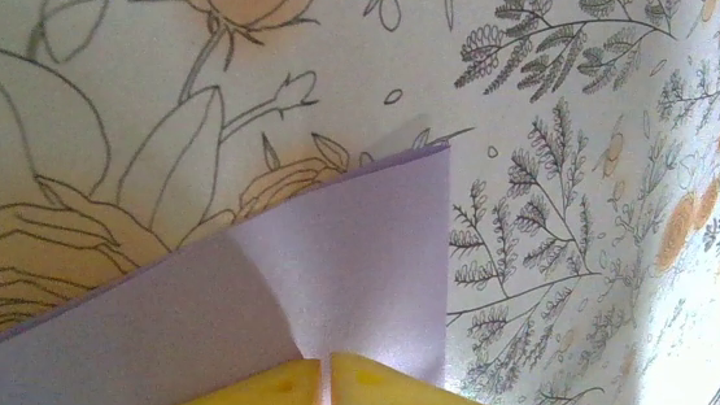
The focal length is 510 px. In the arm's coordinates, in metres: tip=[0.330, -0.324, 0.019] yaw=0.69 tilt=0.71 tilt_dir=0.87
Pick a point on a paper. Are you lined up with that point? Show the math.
Paper: pixel (341, 268)
Spot straight below the gripper: (321, 376)
Gap right in the image: about 0.004 m
Gap up in the image: about 0.022 m
Image right, in the arm's axes = (cos(yaw), sin(yaw)) = (cos(0.69), sin(0.69)) = (0.771, 0.637)
Image up, in the arm's axes = (-sin(yaw), cos(yaw)) = (-0.637, 0.771)
Move = gap right * image right + gap up * image up = 0.004 * (0.771, 0.637) + 0.022 * (-0.637, 0.771) = (-0.011, 0.020) m
Goal = tip + move = (0.330, -0.324) + (-0.011, 0.020) = (0.319, -0.304) m
Length of the move = sqrt((-0.011)^2 + 0.020^2) = 0.023 m
Lined up (within 0.02 m)? 0.023 >= 0.02, so no
